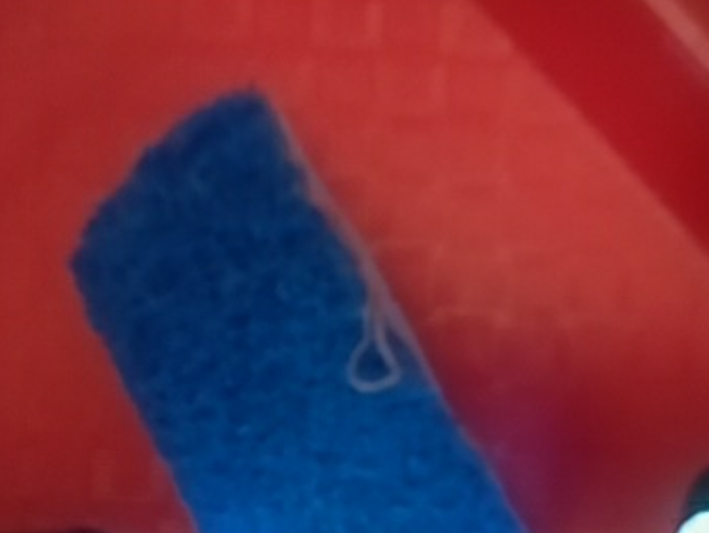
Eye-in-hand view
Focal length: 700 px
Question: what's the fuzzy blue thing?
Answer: looks like a scouring pad or sponge

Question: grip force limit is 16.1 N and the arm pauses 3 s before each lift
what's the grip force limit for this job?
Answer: 16.1 N

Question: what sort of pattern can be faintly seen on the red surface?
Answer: a faint grid of squares

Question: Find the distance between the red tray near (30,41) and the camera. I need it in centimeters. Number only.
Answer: 8.9

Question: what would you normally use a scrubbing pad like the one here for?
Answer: scrubbing dishes or surfaces

